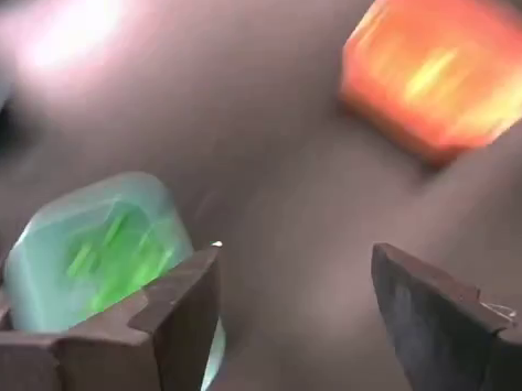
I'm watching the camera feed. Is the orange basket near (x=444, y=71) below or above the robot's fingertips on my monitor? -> Above.
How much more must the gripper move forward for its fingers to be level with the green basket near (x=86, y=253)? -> Around 150 millimeters.
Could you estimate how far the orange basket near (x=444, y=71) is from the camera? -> Around 320 millimeters.
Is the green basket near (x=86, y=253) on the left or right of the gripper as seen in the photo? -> Left.
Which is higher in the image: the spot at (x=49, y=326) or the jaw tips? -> The jaw tips.
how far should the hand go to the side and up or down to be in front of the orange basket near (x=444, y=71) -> Right by 150 millimeters, then up by 53 millimeters.
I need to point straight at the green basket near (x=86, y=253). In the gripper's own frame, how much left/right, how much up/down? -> Left by 151 millimeters, then down by 82 millimeters.
